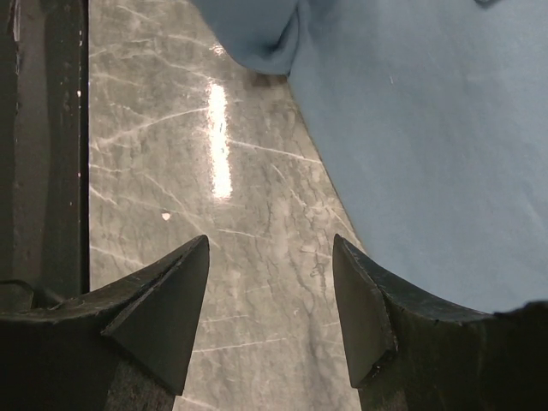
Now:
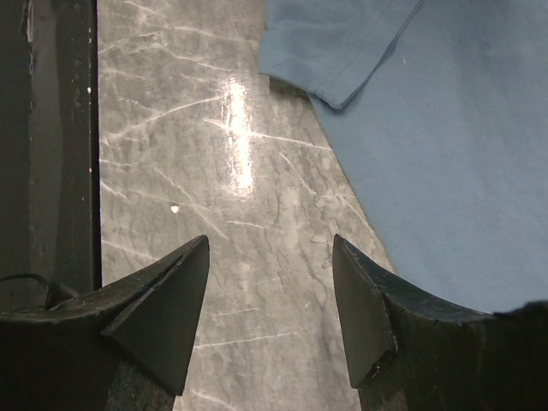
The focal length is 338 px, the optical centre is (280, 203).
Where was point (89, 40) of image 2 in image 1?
[80, 43]
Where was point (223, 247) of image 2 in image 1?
[213, 255]
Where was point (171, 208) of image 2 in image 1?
[162, 215]
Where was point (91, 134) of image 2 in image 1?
[80, 139]
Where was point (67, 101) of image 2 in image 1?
[55, 104]
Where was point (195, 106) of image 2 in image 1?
[188, 115]
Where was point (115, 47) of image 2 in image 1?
[106, 51]
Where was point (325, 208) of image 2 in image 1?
[314, 219]
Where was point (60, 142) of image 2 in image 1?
[47, 145]
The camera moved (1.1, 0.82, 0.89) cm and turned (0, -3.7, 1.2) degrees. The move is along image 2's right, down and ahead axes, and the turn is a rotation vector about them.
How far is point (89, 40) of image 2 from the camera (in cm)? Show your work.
Same point in image 1: (80, 43)
Lens distortion: small
Corrected for the turn = (80, 43) rotated by (0, 3.7, -1.2) degrees = (105, 52)
Shift in x = 105 − 89 = 16 px
Pixels from centre = 105 − 280 = -175 px
Depth = (focal length × move right − pixels from centre × move ahead) ÷ shift = (338 × 1.1 − (-175) × 0.89) ÷ 16 = (371.8 − (-155.75)) ÷ 16 = 527.55 ÷ 16 = 33.0 cm
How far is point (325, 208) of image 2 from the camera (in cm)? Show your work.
Same point in image 1: (314, 219)
Lens distortion: small
Corrected for the turn = (314, 219) rotated by (0, 3.7, -1.2) degrees = (337, 218)
Shift in x = 337 − 325 = 12 px
Pixels from centre = 337 − 280 = 57 px
Depth = (focal length × move right − pixels from centre × move ahead) ÷ shift = (338 × 1.1 − 57 × 0.89) ÷ 12 = (371.8 − 50.73) ÷ 12 = 321.07 ÷ 12 = 26.8 cm
